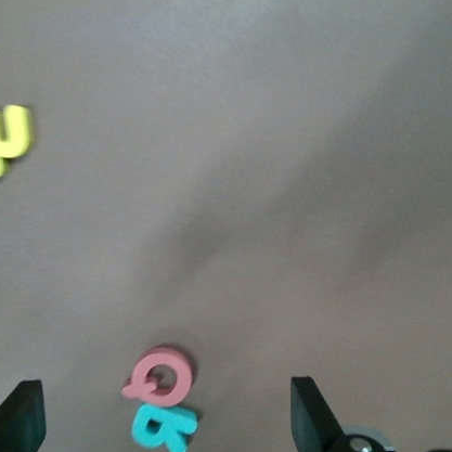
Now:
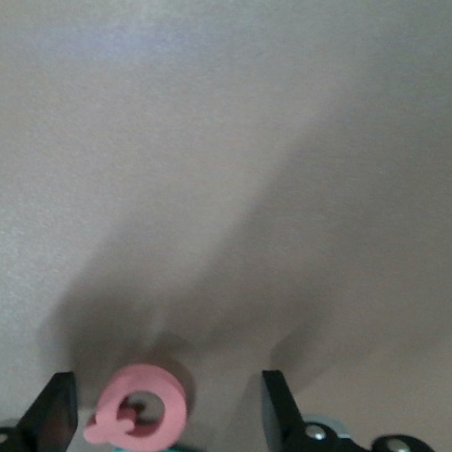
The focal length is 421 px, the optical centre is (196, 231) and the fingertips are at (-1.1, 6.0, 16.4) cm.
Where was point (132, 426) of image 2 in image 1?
[154, 388]
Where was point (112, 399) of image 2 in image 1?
[142, 368]
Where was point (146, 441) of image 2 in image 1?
[163, 399]
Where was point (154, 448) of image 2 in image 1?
[168, 403]
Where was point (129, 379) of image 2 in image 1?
[155, 356]
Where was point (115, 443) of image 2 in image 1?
[142, 399]
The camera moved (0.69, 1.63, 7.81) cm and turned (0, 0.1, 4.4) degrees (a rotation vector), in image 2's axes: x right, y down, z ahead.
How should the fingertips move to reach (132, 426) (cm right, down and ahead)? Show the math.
Same point in image 1: (154, 388)
Lens distortion: small
Without the rotation = (154, 388) rotated by (0, -0.1, -4.4) degrees = (165, 391)
Parallax in y = 391 - 426 = -35 px
Pixels from centre = 391 - 231 = 160 px
Depth = (focal length * move down - pixels from centre * move ahead) / parallax = (421 * 1.63 - 160 * 7.81) / (-35) = (686.23 - 1249.6) / (-35) = -563.37 / (-35) = 16.1 cm
Right of the camera = (x - centre x) * depth / focal length = (132 - 196) * 16.1 / 421 = -2.4 cm
Down from the camera = (y - centre y) * depth / focal length = (426 - 231) * 16.1 / 421 = 7.5 cm
Offset = (right, down, depth) - fingertips = (-2.4, 7.5, 16.1) - (-1.1, 6.0, 16.4) = (-1.3, 1.5, -0.3) cm
Between the fingers? maybe
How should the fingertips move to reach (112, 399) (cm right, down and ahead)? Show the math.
Same point in image 1: (142, 368)
Lens distortion: small
Without the rotation = (142, 368) rotated by (0, -0.1, -4.4) degrees = (152, 372)
Parallax in x = 152 - 112 = 40 px
Pixels from centre = 152 - 196 = -44 px
Depth = (focal length * move right - pixels from centre * move ahead) / parallax = (421 * 0.69 - (-44) * 7.81) / 40 = (290.49 - (-343.64)) / 40 = 634.13 / 40 = 15.9 cm
Right of the camera = (x - centre x) * depth / focal length = (112 - 196) * 15.9 / 421 = -3.2 cm
Down from the camera = (y - centre y) * depth / focal length = (399 - 231) * 15.9 / 421 = 6.3 cm
Offset = (right, down, depth) - fingertips = (-3.2, 6.3, 15.9) - (-1.1, 6.0, 16.4) = (-2.1, 0.3, -0.5) cm
Between the fingers? maybe
